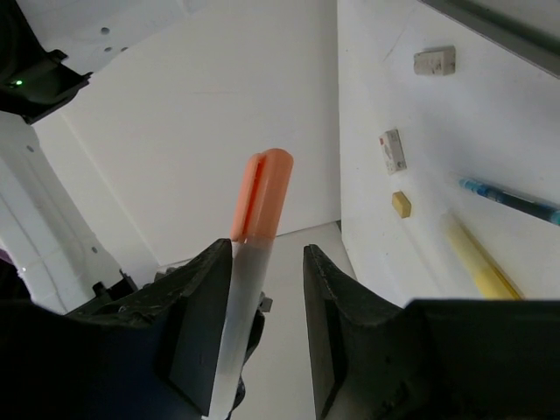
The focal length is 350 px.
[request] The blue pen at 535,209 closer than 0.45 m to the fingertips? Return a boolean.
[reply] true
